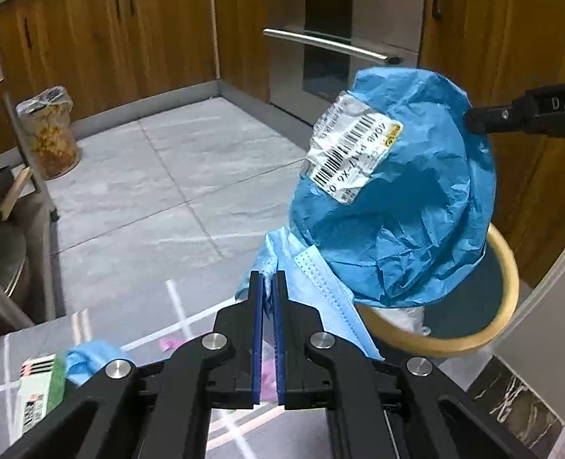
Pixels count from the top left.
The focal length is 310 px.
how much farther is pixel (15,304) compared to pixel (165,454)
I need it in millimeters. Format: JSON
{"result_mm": 266}

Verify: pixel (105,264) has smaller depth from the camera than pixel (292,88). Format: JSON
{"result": true}

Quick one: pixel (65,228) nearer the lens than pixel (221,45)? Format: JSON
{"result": true}

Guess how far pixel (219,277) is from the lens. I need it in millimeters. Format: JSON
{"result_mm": 357}

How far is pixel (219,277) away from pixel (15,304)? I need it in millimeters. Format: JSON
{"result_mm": 313}

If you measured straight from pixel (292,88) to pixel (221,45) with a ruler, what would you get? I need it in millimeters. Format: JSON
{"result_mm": 571}

